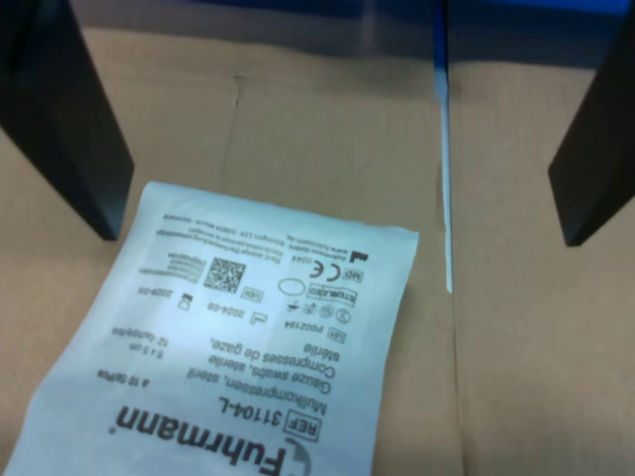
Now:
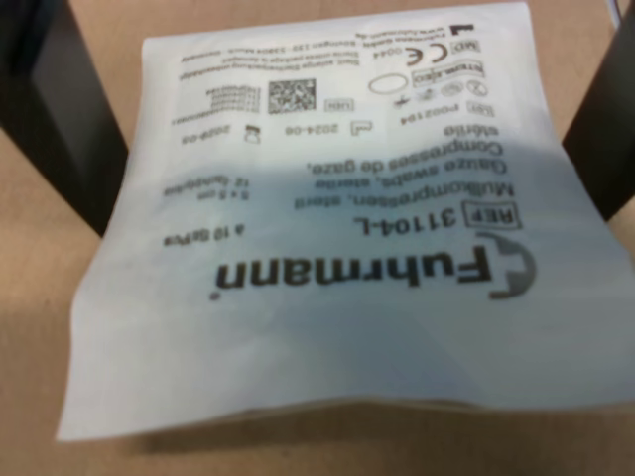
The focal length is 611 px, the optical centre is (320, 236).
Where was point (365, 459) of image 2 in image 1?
out of view
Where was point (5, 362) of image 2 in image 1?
out of view
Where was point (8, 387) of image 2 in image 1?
out of view
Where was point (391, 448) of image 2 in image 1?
out of view
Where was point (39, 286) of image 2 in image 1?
[12, 369]
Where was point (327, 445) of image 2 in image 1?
out of view
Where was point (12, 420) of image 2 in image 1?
out of view
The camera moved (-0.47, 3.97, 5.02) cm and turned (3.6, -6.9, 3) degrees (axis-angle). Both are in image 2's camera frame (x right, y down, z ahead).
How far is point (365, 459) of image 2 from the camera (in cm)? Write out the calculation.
Match in image 1: out of view, so can't triangulate
Estimated depth ≈ 9.5 cm
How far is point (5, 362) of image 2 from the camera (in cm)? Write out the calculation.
Match in image 1: out of view, so can't triangulate
Estimated depth ≈ 11.0 cm
